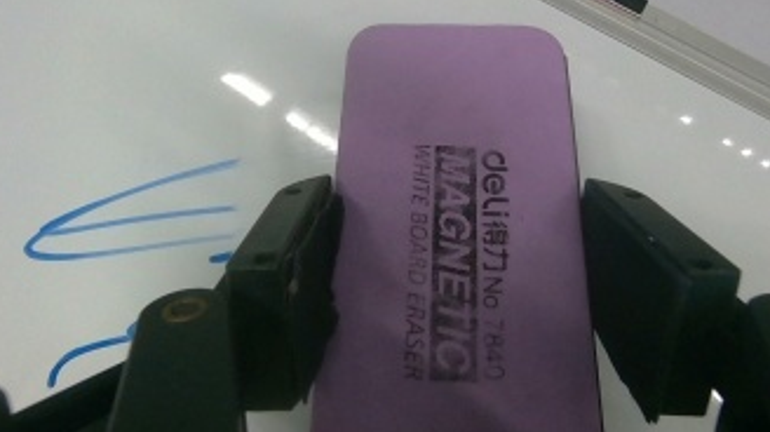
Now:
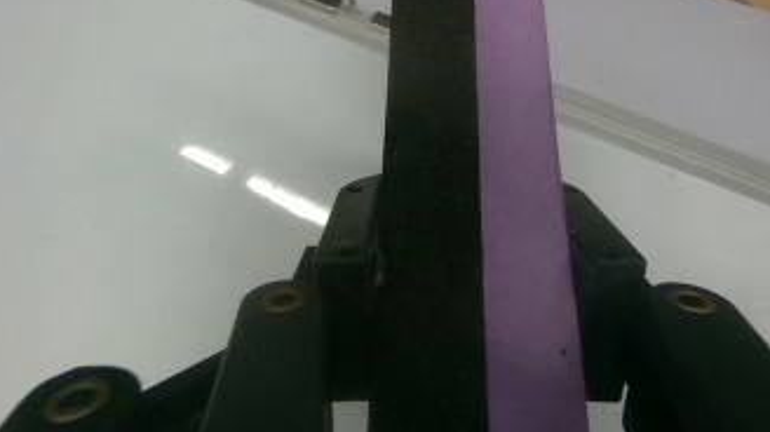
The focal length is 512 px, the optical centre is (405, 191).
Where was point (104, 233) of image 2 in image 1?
hidden
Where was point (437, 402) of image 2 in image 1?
moved
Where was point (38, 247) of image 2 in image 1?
[181, 253]
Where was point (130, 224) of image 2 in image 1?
hidden
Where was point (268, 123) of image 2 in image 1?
hidden
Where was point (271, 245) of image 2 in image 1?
hidden
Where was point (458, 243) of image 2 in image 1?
moved
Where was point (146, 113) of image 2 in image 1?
[308, 83]
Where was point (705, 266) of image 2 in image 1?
out of view
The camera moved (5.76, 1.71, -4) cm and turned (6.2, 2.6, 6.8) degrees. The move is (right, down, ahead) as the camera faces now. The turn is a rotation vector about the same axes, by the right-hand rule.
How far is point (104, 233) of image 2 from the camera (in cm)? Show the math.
Same point in image 1: hidden, so can't triangulate
Estimated depth ≈ 16.2 cm
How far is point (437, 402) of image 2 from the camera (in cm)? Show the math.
Same point in image 1: it moved, so can't triangulate
Estimated depth ≈ 7.0 cm
